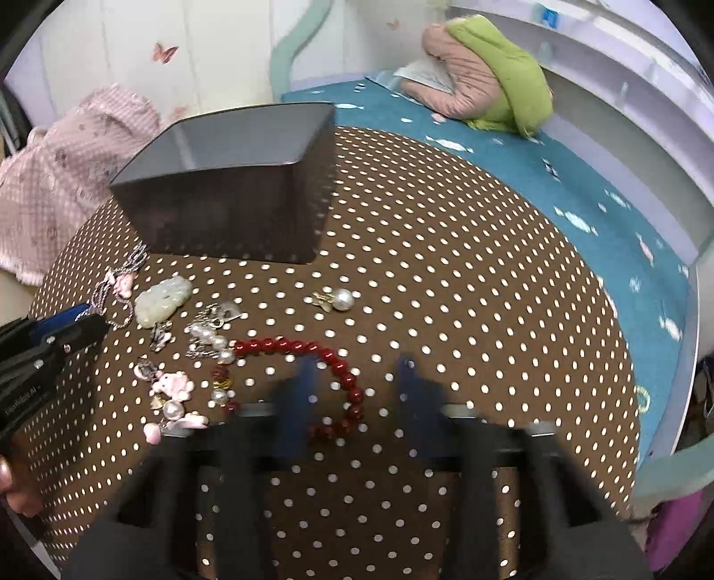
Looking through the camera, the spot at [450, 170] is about 22.7 centimetres away.
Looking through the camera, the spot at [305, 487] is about 9.6 centimetres away.
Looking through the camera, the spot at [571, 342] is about 13.4 centimetres away.
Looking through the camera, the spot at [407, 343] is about 13.6 centimetres away.
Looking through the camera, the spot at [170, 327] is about 13.7 centimetres away.
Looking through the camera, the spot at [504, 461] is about 6.0 centimetres away.
